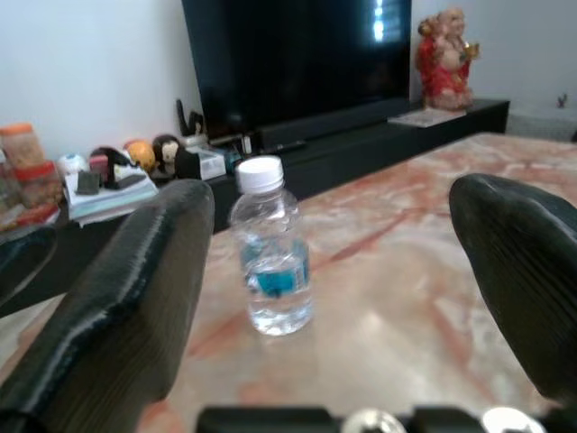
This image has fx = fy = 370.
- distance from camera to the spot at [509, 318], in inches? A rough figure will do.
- 3 inches
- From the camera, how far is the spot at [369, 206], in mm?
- 494 millimetres
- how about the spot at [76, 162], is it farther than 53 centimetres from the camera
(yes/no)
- yes
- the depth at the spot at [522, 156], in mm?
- 598 millimetres
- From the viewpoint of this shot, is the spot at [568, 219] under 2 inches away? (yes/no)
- no
